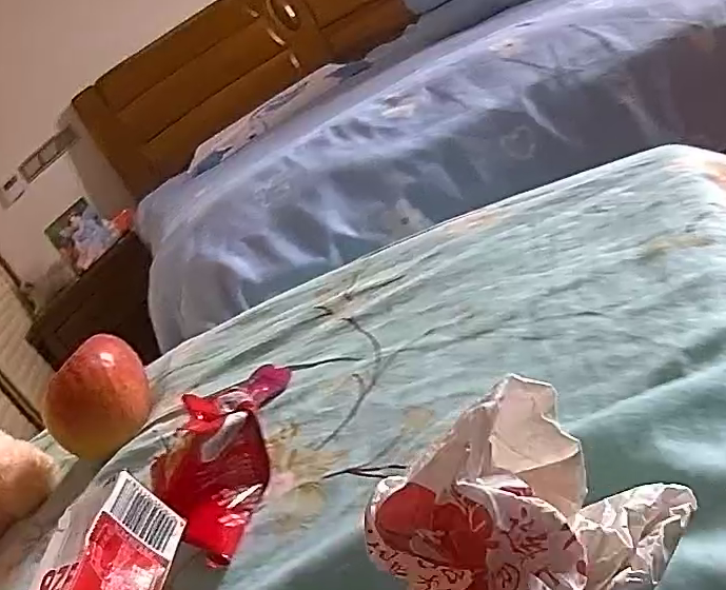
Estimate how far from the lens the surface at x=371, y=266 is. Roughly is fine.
Roughly 0.45 m from the viewpoint.
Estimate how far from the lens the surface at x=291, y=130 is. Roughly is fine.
Roughly 1.66 m from the viewpoint.
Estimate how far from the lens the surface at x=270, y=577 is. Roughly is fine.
Roughly 0.22 m from the viewpoint.
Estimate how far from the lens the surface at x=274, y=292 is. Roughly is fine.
Roughly 0.59 m from the viewpoint.
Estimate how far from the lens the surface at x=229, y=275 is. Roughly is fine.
Roughly 0.60 m from the viewpoint.
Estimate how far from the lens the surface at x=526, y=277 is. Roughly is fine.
Roughly 0.32 m from the viewpoint.
